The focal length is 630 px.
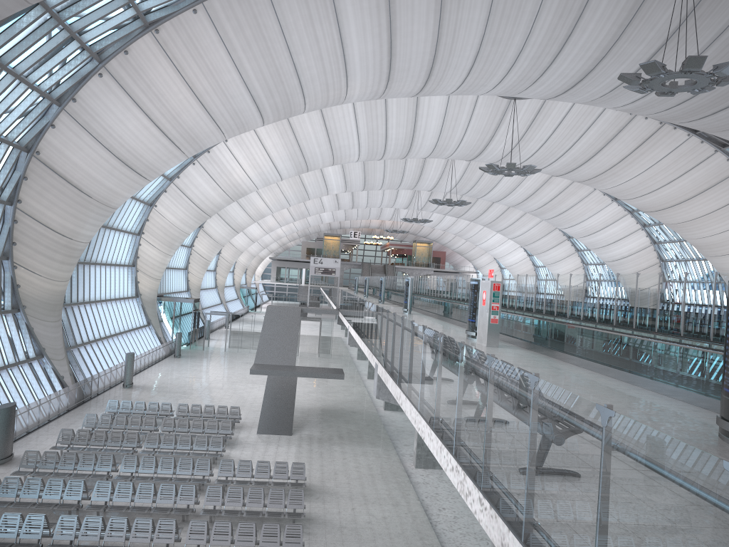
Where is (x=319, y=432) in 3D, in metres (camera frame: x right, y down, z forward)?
(-1.91, 6.73, 26.72)

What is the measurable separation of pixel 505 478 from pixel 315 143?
137 feet

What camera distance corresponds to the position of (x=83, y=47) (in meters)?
21.7

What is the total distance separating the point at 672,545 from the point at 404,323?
282 inches

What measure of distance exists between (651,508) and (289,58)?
25913 mm

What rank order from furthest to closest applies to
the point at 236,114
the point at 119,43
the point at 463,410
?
the point at 236,114 → the point at 119,43 → the point at 463,410

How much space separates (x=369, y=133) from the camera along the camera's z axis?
44.7 metres

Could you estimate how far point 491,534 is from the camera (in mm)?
4621

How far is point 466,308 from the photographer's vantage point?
24.9 metres

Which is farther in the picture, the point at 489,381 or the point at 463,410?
the point at 463,410

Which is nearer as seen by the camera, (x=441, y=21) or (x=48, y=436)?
(x=48, y=436)

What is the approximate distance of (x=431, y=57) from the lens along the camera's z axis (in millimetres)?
27947

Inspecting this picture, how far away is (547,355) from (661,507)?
13945 mm

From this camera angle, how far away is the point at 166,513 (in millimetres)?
15825

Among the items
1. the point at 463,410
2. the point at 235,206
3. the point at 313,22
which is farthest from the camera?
the point at 235,206

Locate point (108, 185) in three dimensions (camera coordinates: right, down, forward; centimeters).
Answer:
(-1135, -390, 2799)

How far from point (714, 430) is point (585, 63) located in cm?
2465

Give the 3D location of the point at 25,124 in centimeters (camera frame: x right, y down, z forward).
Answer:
(-1239, -545, 2306)

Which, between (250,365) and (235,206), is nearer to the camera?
(250,365)

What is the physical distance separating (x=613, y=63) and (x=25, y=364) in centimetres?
2897

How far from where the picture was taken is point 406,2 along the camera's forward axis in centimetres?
2468

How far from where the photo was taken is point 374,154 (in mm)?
48296

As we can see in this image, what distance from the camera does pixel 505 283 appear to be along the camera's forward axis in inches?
991
